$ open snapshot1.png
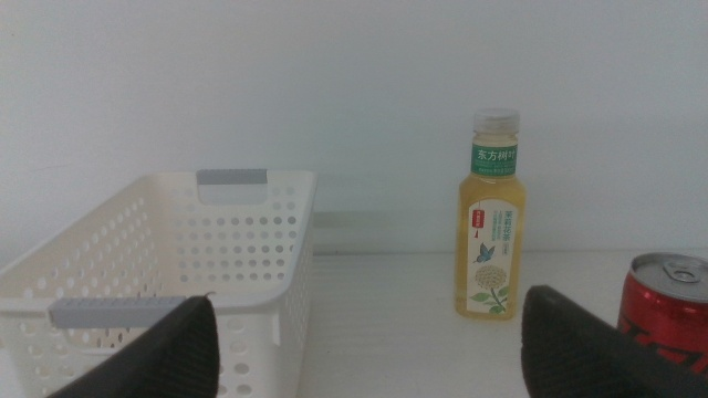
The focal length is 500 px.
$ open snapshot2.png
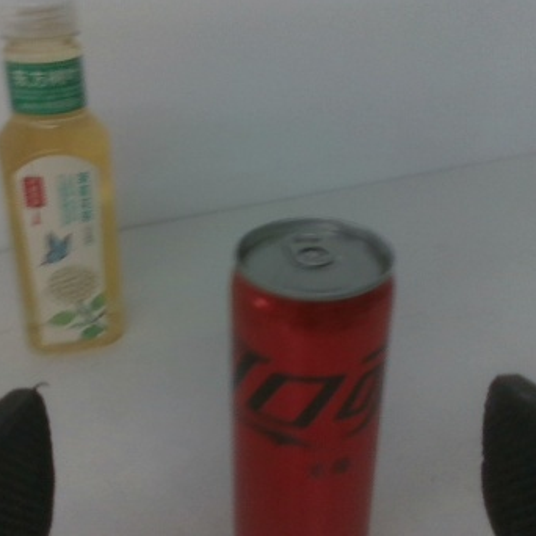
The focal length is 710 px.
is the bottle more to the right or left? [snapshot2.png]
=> left
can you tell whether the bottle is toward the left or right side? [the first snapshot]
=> right
